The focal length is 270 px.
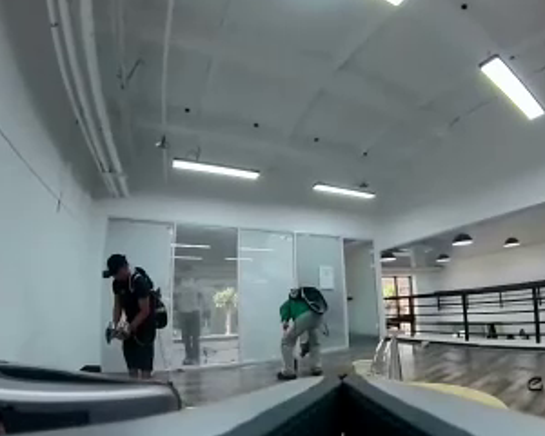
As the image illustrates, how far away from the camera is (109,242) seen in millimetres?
4458

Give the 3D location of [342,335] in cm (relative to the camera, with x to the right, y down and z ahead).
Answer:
(136.6, 241.3, 515.6)

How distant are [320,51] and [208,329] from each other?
4422 millimetres

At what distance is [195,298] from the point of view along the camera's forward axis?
4.589m

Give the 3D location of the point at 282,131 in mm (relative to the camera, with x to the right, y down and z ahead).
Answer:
(139, -1469, 4628)

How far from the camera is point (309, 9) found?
8.117ft

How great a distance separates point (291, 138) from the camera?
4.776 m

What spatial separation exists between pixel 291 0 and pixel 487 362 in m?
4.933

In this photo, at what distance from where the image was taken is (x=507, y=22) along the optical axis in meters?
1.897

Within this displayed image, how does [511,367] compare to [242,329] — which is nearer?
[511,367]

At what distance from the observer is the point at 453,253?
5.532 m

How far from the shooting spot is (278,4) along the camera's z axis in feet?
8.045

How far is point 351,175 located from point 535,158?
3527 mm

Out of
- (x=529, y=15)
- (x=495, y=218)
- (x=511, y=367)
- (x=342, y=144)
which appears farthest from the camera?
(x=342, y=144)

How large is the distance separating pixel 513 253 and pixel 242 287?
237.29 inches

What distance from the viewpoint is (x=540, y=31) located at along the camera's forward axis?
5.852 feet

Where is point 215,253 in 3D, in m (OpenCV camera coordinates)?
(-1.026, 0.617, 4.928)

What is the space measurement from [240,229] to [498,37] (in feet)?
16.024

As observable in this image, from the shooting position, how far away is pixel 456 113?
3.485 m

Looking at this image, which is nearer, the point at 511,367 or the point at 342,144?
the point at 511,367

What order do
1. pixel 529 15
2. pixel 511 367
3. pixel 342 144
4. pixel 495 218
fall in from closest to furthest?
1. pixel 529 15
2. pixel 511 367
3. pixel 495 218
4. pixel 342 144

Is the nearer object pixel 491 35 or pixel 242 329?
pixel 491 35

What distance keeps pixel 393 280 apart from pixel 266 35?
5.500 meters
